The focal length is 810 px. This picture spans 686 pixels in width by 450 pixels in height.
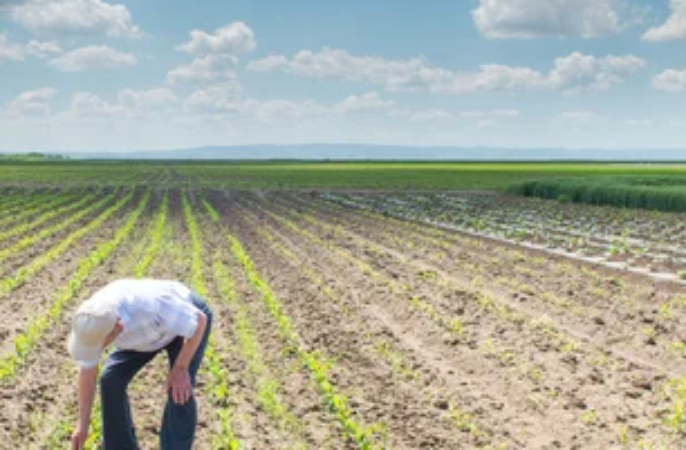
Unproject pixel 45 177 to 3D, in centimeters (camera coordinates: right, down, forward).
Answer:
(-2879, -457, 7612)

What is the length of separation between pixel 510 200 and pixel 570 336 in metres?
35.8

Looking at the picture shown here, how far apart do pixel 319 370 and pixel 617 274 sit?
33.6ft

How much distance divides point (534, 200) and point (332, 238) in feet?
85.5

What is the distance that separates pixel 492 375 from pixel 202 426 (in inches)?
142

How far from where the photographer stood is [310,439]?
7.26m

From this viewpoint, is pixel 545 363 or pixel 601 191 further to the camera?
pixel 601 191

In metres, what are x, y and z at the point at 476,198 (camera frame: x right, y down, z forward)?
(7.55, -1.53, 48.12)

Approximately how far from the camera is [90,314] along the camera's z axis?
500 cm

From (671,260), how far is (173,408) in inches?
657

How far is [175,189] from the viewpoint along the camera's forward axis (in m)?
55.8

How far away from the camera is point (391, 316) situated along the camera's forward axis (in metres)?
12.6

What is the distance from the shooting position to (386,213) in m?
33.8

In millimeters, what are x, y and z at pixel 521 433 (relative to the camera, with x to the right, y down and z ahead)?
(1598, 1900, 7599)

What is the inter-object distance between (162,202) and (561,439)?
3420cm

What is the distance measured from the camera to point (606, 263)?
19395 mm

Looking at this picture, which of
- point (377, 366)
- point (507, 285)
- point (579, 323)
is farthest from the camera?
point (507, 285)

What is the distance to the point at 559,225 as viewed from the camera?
2983cm

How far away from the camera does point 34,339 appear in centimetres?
1045

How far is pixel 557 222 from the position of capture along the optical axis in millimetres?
30855

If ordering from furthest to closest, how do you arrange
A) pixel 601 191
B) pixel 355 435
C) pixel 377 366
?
1. pixel 601 191
2. pixel 377 366
3. pixel 355 435

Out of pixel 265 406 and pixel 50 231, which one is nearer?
pixel 265 406

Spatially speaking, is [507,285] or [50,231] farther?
[50,231]
